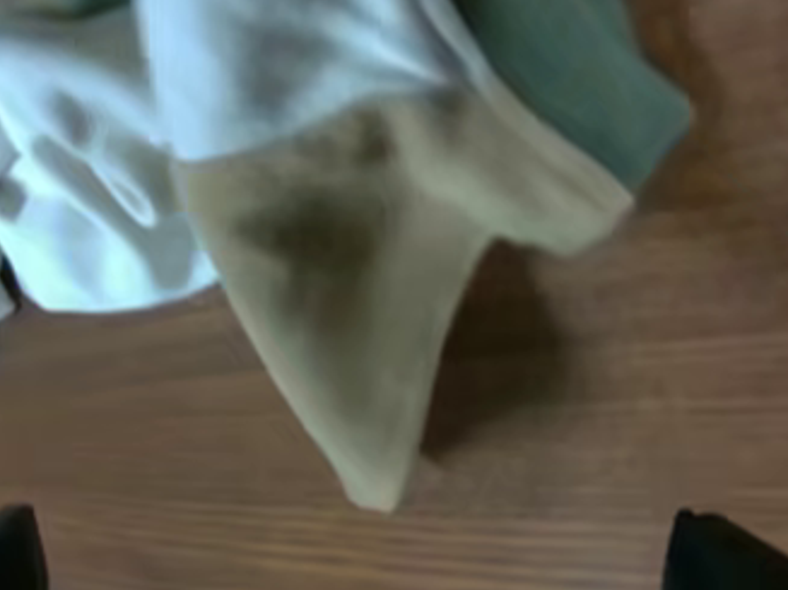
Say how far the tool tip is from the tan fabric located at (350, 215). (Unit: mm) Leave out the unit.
48
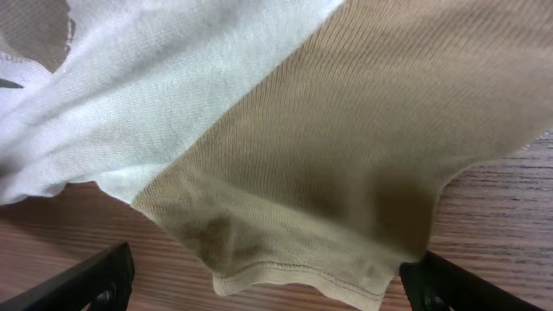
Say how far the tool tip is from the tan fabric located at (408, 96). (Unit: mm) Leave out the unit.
65
